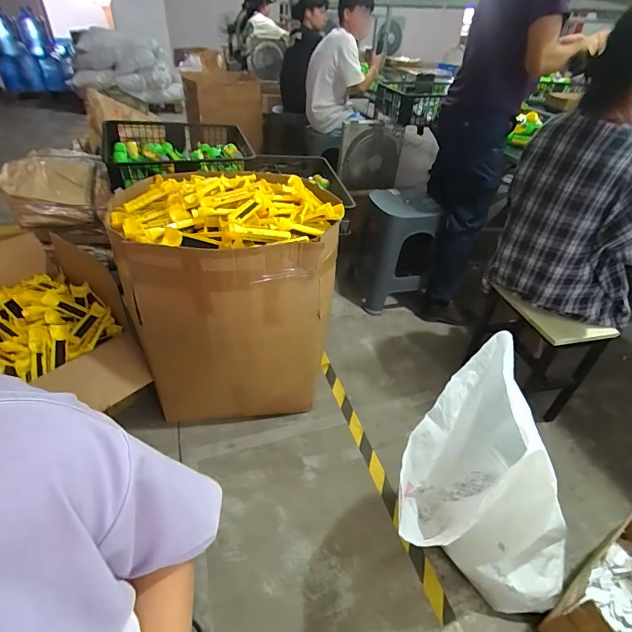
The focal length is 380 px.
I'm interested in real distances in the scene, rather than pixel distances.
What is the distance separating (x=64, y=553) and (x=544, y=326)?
1353 mm

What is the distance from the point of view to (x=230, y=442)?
130.2 cm

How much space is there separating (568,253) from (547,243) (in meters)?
0.058

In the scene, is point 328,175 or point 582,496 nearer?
point 582,496

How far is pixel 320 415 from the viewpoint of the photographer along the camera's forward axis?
140.6 centimetres

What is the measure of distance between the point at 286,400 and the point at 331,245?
0.577 meters

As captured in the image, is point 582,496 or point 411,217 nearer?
point 582,496

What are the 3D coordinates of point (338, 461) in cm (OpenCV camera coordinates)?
(7.5, 47.9, 127.1)

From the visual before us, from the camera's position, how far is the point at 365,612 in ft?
3.152

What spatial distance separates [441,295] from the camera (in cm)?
187.3

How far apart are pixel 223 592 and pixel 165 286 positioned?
79.0 cm

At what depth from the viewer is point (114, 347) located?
1.243m

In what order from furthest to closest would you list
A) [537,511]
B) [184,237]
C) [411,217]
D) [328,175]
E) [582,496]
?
[328,175]
[411,217]
[582,496]
[184,237]
[537,511]

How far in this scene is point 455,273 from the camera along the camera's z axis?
1795 mm

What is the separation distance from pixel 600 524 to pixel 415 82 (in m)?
2.462

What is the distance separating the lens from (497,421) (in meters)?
0.985

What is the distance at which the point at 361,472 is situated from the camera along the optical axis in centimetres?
123.7

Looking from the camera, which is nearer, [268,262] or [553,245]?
[268,262]

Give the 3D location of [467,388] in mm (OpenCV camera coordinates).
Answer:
(343, 164, 870)

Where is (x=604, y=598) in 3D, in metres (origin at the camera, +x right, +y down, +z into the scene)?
(0.740, 0.726, 0.989)

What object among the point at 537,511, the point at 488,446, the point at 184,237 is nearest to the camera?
the point at 537,511

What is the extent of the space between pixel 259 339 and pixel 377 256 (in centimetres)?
98.2

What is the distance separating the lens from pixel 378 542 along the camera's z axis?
3.532 feet
